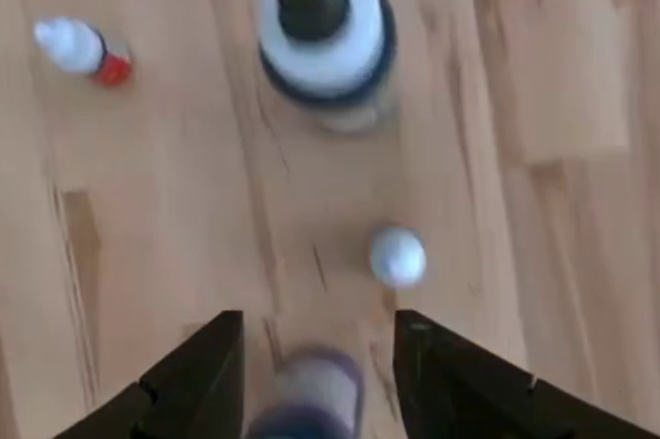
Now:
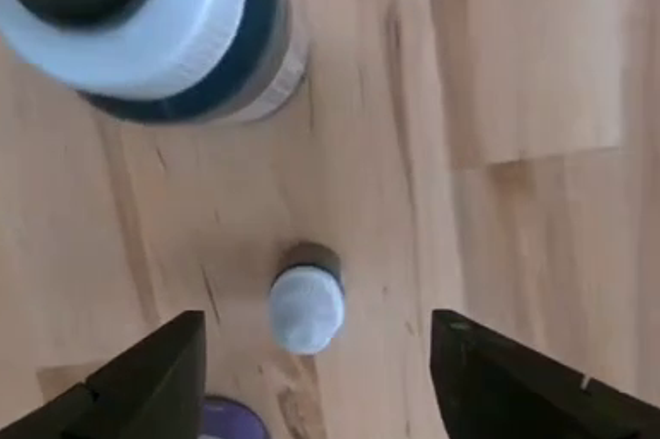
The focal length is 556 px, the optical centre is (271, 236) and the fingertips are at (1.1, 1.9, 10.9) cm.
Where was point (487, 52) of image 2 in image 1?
[523, 84]
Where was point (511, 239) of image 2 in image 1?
[547, 220]
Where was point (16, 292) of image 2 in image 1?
[171, 264]
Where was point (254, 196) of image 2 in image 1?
[352, 191]
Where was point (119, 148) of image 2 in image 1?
[255, 158]
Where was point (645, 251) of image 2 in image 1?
[653, 230]
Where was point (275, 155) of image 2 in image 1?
[370, 160]
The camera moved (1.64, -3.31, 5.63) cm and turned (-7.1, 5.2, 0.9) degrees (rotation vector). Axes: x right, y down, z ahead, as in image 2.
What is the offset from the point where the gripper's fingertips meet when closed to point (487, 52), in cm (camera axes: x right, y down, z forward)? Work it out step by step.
In image 1: (523, 84)
Lens distortion: small
Corrected for the turn = (523, 84) rotated by (7.1, -5.2, -0.9) degrees = (471, 10)
Disparity in y = 10 - 52 = -42 px
Pixels from centre = 10 - 236 = -226 px
Depth = (focal length · move down - pixels from centre · move ahead) / disparity = (556 · (-3.31) - (-226) · 5.63) / (-42) = (-1840.36 - (-1272.38)) / (-42) = -567.98 / (-42) = 13.5 cm
Right of the camera = (x - centre x) · depth / focal length = (487 - 271) · 13.5 / 556 = 5.2 cm
Down from the camera = (y - centre y) · depth / focal length = (52 - 236) · 13.5 / 556 = -4.5 cm
From the fingertips = (right, down, depth) - fingertips = (5.2, -4.5, 13.5) - (1.1, 1.9, 10.9) = (4.1, -6.4, 2.6) cm
If I closed now, would that point be between the fingertips? no
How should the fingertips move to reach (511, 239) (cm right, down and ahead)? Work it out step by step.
In image 1: (547, 220)
Lens distortion: small
Corrected for the turn = (547, 220) rotated by (7.1, -5.2, -0.9) degrees = (489, 149)
Disparity in y = 149 - 239 = -90 px
Pixels from centre = 149 - 236 = -87 px
Depth = (focal length · move down - pixels from centre · move ahead) / disparity = (556 · (-3.31) - (-87) · 5.63) / (-90) = (-1840.36 - (-489.81)) / (-90) = -1350.55 / (-90) = 15.0 cm
Right of the camera = (x - centre x) · depth / focal length = (511 - 271) · 15.0 / 556 = 6.5 cm
Down from the camera = (y - centre y) · depth / focal length = (239 - 236) · 15.0 / 556 = 0.1 cm
From the fingertips = (right, down, depth) - fingertips = (6.5, 0.1, 15.0) - (1.1, 1.9, 10.9) = (5.4, -1.8, 4.1) cm
If I closed now, would that point be between the fingertips? no
